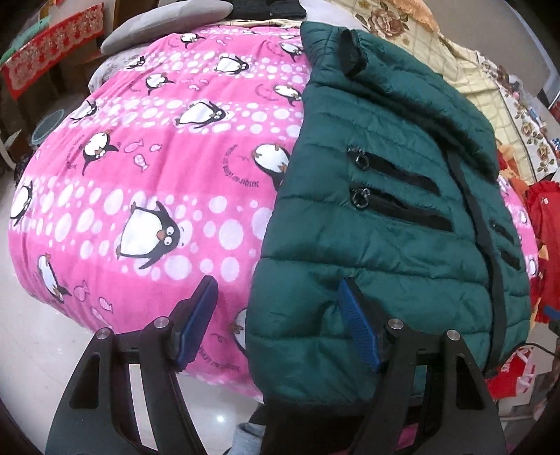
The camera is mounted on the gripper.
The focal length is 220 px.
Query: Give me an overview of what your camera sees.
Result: A dark green sleeveless padded garment is spread out next to a pink fabric printed with penguins and pale spots. Other colorful patterned fabrics lie along the right side and at the top. Two dark gripper fingers reach in from the bottom of the view.
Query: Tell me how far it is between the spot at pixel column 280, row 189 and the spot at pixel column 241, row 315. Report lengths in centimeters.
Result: 8.8
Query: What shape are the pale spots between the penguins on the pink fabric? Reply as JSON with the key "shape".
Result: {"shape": "round"}
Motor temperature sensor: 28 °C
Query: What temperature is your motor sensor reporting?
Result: 28 °C
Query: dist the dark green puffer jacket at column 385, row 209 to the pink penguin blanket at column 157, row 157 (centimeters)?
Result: 19.2
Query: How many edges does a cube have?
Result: A cube has 12 edges.
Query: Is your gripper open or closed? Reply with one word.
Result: Open
